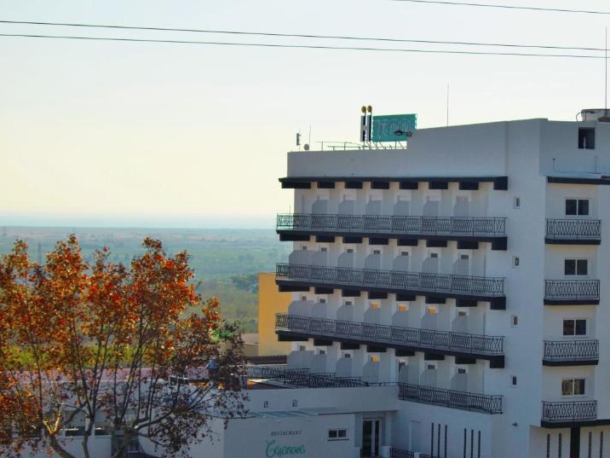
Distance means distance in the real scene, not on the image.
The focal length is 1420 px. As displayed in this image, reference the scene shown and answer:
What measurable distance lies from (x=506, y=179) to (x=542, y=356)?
9.82 metres

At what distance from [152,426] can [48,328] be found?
1591cm

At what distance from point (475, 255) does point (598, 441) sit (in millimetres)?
12068

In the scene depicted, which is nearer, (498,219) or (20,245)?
(20,245)

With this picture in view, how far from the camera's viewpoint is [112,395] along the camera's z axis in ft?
211

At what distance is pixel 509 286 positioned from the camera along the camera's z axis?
75558 mm

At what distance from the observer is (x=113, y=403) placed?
62.8m

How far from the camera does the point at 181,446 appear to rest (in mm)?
74879

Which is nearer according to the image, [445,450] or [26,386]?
[26,386]

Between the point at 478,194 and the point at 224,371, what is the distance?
69.0 ft

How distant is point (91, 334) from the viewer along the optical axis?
61847mm

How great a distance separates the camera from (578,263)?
74.0 meters

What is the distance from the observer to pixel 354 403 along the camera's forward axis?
7943cm

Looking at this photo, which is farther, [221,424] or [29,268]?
[221,424]

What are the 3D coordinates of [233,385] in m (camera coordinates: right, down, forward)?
(-3.26, 7.15, 64.89)

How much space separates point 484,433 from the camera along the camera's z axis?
243 feet

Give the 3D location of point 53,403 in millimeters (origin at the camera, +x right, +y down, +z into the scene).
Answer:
(-11052, 7666, 62109)

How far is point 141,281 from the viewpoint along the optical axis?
62326 millimetres

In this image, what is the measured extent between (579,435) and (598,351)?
14.8 feet

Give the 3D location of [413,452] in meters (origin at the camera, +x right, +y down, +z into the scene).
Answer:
(5.96, 12.24, 77.59)

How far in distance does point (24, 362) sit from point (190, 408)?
7775 mm
